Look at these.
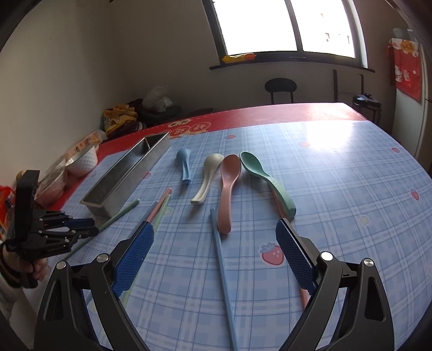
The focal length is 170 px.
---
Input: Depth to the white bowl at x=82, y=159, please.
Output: 44.7 cm
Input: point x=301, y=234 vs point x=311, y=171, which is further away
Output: point x=311, y=171
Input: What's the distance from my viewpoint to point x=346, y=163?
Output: 23.3 cm
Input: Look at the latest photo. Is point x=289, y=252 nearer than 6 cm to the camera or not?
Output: no
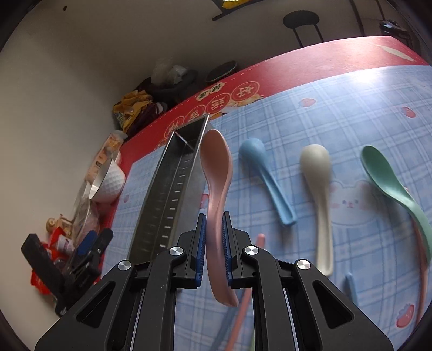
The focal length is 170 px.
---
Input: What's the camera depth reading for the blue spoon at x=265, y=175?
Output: 18.8 cm
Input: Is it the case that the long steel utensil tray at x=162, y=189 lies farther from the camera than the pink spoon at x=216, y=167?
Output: yes
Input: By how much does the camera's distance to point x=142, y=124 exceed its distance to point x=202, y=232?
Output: 65.6 cm
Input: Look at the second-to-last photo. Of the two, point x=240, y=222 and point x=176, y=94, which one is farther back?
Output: point x=176, y=94
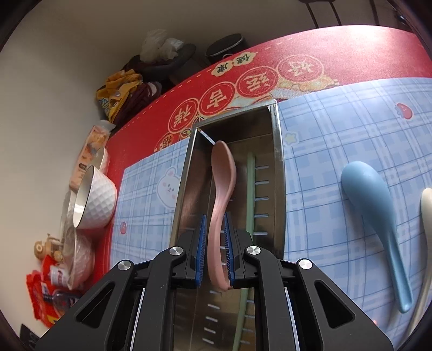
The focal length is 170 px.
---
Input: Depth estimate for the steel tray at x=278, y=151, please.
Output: 11.4 cm
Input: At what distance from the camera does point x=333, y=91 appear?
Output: 13.8 cm
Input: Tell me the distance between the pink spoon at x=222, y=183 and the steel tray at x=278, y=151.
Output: 4.9 cm
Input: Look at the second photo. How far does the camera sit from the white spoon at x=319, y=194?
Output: 13.9 cm
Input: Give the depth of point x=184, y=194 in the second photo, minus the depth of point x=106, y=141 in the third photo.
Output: -34.9 cm
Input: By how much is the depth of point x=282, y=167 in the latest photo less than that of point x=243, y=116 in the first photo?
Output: 41.9 cm
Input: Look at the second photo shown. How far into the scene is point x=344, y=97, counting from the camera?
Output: 17.1 cm
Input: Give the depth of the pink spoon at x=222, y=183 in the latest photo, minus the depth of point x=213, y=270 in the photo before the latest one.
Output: 3.3 cm
